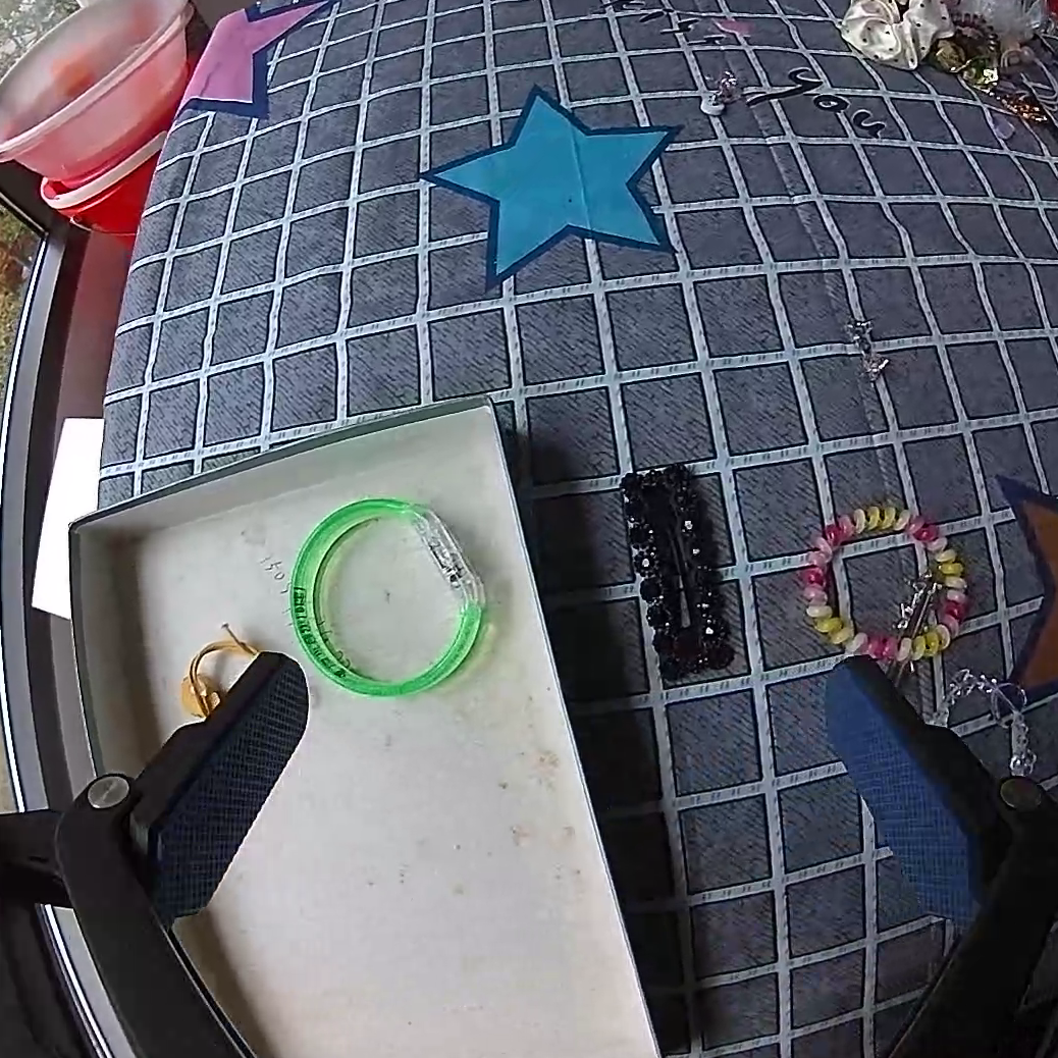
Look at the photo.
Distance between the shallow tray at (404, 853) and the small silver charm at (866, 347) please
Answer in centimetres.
Estimated: 29.4 centimeters.

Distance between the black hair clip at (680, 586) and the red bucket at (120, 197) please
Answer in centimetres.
Estimated: 98.2 centimeters.

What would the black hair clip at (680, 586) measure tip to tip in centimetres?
around 8.1 centimeters

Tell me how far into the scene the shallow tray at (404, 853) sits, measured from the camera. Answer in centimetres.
Estimated at 21.4 centimeters.

